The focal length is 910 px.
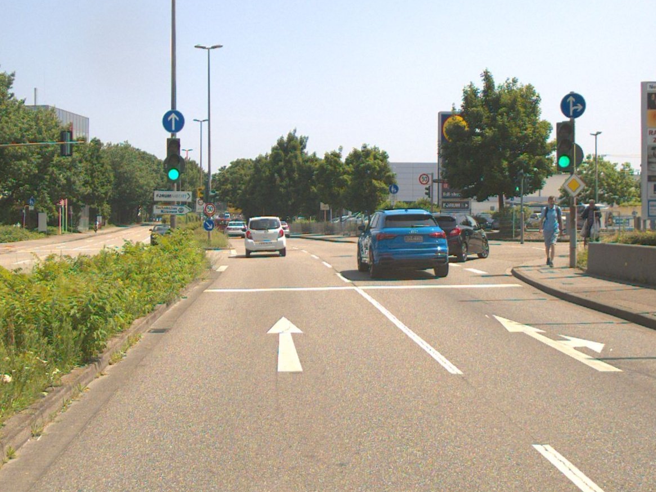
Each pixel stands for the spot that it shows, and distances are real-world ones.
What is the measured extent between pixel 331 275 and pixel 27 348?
1488 cm

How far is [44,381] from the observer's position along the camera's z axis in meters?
7.44

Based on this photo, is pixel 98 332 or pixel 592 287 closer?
pixel 98 332

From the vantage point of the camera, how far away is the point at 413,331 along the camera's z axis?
12131 millimetres

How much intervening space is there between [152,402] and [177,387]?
0.72m

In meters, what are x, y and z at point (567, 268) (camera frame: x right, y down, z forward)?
(5.63, 0.50, 21.80)

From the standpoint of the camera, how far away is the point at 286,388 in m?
8.19

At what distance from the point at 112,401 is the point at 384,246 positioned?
1403cm

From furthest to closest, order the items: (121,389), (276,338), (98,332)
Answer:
(276,338), (98,332), (121,389)

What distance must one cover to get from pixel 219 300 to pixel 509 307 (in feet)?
17.2

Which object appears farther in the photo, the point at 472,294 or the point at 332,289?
the point at 332,289

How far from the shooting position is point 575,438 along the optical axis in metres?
6.47

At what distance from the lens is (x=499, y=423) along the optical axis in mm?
6863

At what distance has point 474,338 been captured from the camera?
11.5 metres

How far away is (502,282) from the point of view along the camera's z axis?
64.2 ft

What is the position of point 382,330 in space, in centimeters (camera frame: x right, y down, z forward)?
(71, 107, 1214)

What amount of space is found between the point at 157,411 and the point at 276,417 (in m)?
1.00

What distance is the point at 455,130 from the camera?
166 ft

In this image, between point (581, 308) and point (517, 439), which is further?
point (581, 308)

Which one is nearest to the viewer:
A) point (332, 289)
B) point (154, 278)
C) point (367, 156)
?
point (154, 278)

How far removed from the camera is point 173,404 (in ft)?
24.3

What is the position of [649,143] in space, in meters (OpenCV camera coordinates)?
(7.11, -2.17, 20.51)

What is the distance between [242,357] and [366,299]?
6.69 metres
